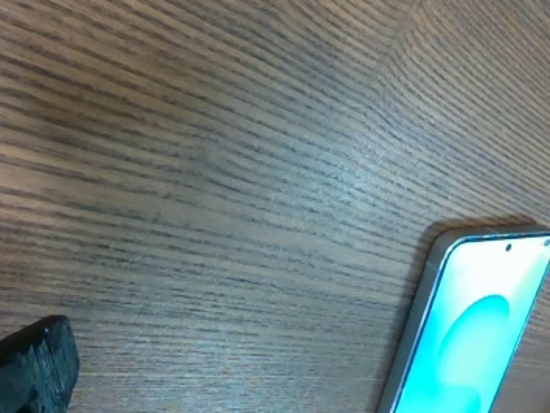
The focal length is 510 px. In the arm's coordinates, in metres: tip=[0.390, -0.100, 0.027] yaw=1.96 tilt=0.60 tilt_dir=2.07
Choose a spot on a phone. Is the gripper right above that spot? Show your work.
Phone: pixel (487, 263)
Going straight down, the gripper lands at: (230, 245)
Offset right in the image ≈ 0.095 m
Offset up in the image ≈ -0.036 m
Image right, in the arm's axes = (cos(yaw), sin(yaw)) = (cos(1.96), sin(1.96)) = (-0.379, 0.925)
Image up, in the arm's axes = (-sin(yaw), cos(yaw)) = (-0.925, -0.379)
Move = offset right · image right + offset up · image up = 0.095 · (-0.379, 0.925) + (-0.036) · (-0.925, -0.379) = (-0.003, 0.102) m
Goal = tip + move = (0.390, -0.100) + (-0.003, 0.102) = (0.387, 0.002) m
Length of the move = √((-0.003)² + 0.102²) = 0.102 m
Lined up (within 0.02 m)? 0.102 ≥ 0.02, so no
